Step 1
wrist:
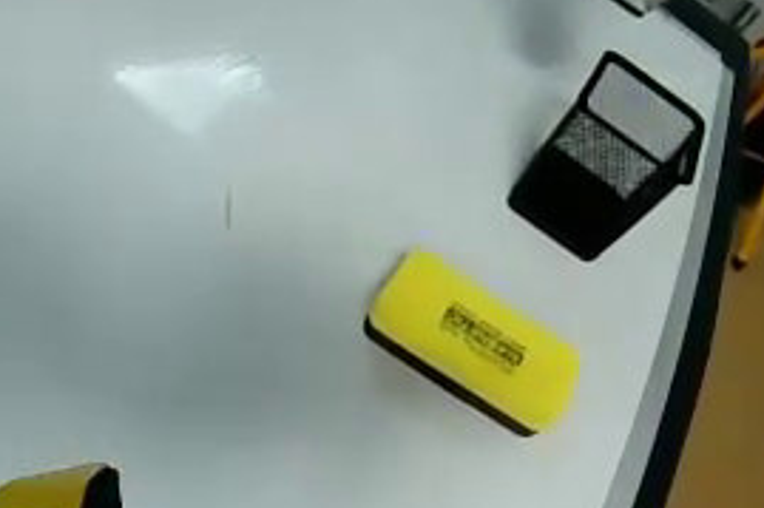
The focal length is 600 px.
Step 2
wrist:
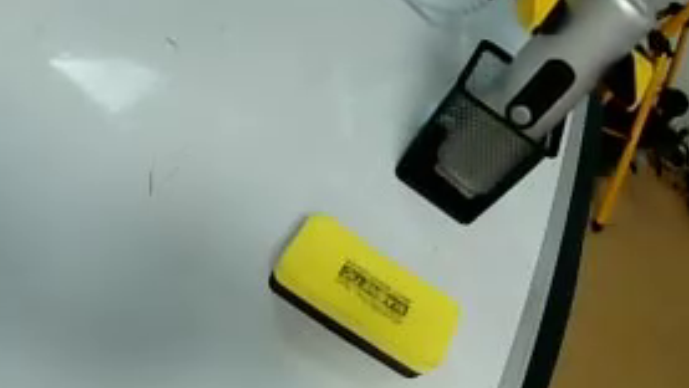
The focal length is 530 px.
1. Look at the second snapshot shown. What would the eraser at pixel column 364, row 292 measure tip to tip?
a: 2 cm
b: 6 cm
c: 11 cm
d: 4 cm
c
